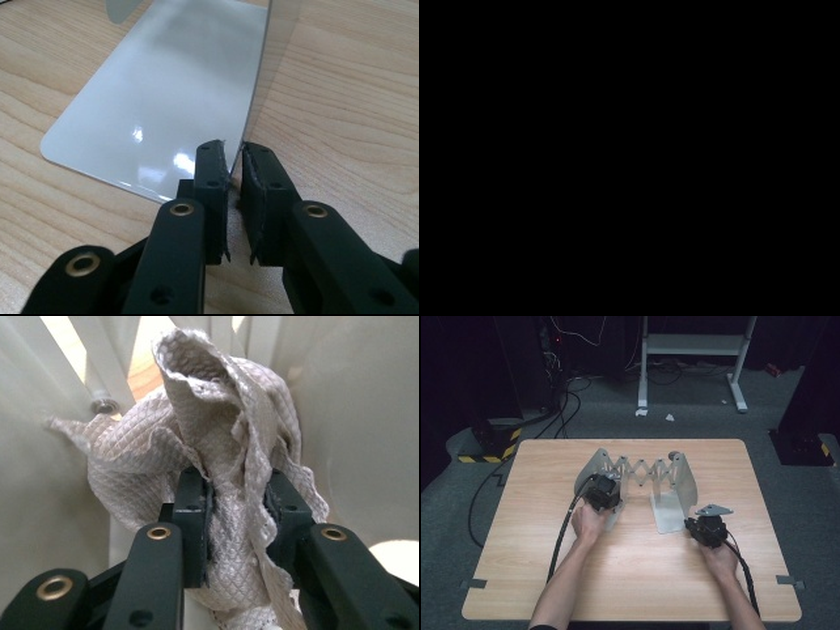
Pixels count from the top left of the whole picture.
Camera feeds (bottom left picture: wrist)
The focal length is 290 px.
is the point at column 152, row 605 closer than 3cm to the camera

no

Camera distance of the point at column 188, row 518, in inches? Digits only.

3.0

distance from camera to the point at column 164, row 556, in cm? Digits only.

6.3

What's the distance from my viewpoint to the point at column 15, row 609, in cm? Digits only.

5.1

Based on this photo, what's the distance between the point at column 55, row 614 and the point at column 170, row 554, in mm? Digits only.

25

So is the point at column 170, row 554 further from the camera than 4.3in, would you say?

no

